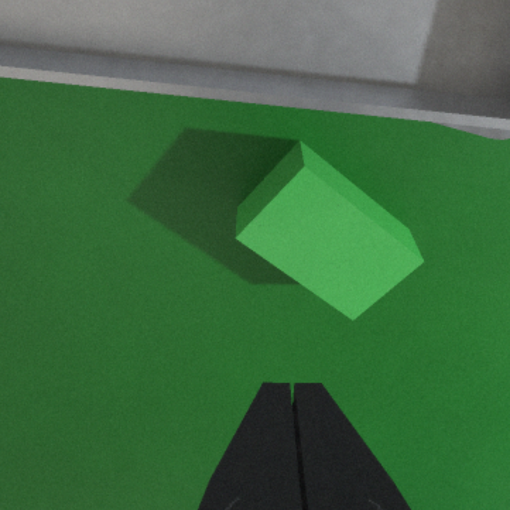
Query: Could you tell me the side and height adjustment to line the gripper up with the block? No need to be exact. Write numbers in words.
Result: right: thirteen millimetres, then up: sixteen millimetres
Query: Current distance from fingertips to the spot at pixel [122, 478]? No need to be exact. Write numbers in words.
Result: one hundred sixty-four millimetres
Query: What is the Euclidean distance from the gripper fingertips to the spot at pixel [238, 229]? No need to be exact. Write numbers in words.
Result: fifty-nine millimetres
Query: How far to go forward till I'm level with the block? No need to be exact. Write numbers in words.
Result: fifty-one millimetres
